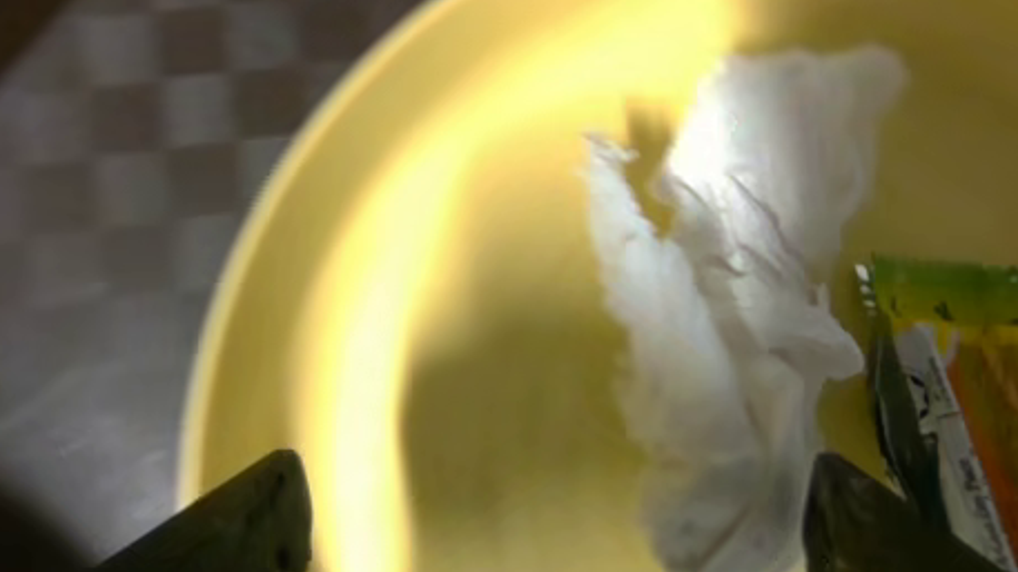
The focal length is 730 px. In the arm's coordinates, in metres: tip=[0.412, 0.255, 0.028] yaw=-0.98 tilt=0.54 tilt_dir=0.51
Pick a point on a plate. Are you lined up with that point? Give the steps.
Plate: at (408, 357)
Spot straight below the gripper: (539, 471)
Gap right in the picture ≈ -0.023 m
Gap up in the picture ≈ 0.020 m
Picture right, in the arm's axes = (cos(yaw), sin(yaw)) = (cos(-0.98), sin(-0.98)) = (0.557, -0.830)
Picture up, in the arm's axes = (-sin(yaw), cos(yaw)) = (0.830, 0.557)
Move = gap right × picture right + gap up × picture up = -0.023 × (0.557, -0.830) + 0.020 × (0.830, 0.557) = (0.004, 0.030) m
Target = tip + move = (0.412, 0.255) + (0.004, 0.030) = (0.416, 0.285) m
Distance to move = √(0.004² + 0.030²) = 0.030 m
Lined up (within 0.02 m)? 0.030 ≥ 0.02, so no
